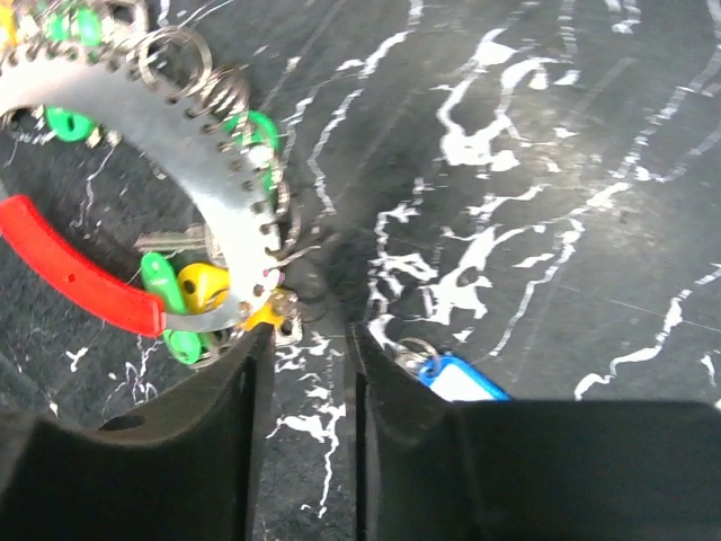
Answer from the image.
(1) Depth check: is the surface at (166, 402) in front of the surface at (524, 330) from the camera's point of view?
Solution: yes
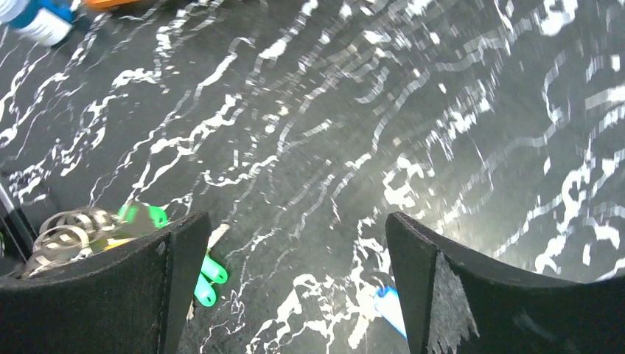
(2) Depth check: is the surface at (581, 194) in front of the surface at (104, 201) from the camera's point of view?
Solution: yes
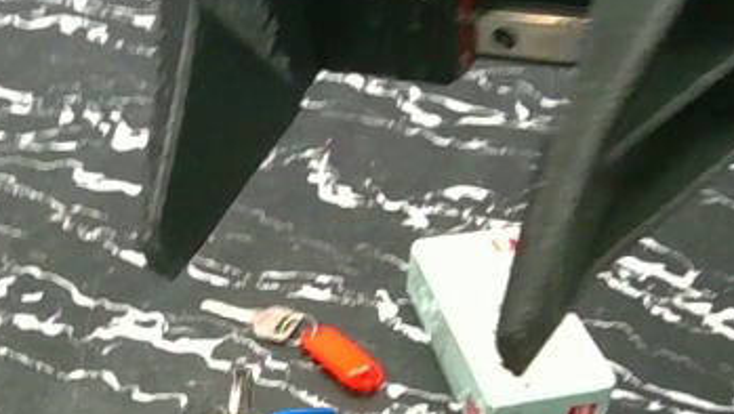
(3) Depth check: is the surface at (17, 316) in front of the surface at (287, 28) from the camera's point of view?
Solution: no
